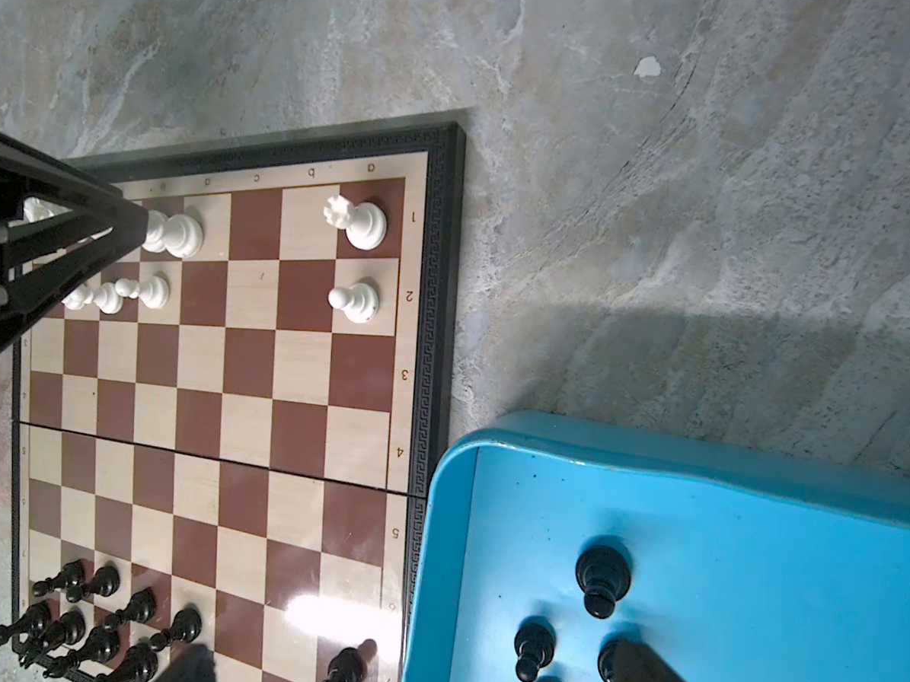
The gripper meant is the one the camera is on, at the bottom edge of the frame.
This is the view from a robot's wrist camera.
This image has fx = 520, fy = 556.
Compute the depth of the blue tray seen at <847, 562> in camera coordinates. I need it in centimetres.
16.8 cm
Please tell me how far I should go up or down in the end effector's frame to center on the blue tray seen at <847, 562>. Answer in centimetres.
3.8 cm down
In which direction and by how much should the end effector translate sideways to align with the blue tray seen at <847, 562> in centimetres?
14.3 cm to the right
